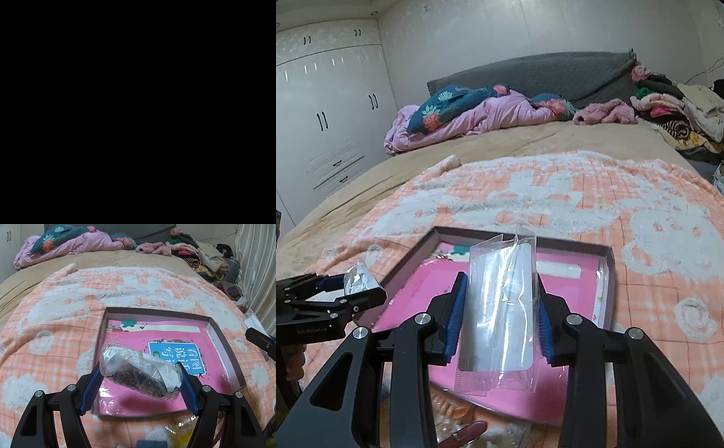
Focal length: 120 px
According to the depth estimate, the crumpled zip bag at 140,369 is 3.6 inches from the camera.
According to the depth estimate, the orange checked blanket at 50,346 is 8.6 inches from the camera.
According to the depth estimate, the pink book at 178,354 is 9.9 inches from the camera.
